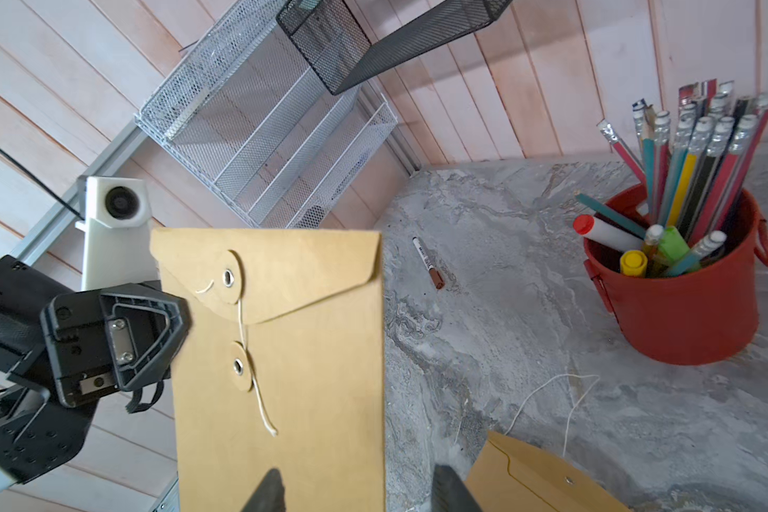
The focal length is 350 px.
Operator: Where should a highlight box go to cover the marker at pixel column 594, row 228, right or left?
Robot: right
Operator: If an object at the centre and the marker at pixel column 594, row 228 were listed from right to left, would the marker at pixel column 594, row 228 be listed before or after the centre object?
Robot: before
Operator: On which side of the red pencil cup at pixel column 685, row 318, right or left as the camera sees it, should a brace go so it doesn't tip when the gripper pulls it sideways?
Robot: left
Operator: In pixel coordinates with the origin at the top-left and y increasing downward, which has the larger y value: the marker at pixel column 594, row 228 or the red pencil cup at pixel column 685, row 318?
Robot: the red pencil cup
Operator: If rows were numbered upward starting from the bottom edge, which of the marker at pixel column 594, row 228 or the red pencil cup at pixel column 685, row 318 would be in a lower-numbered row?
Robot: the red pencil cup
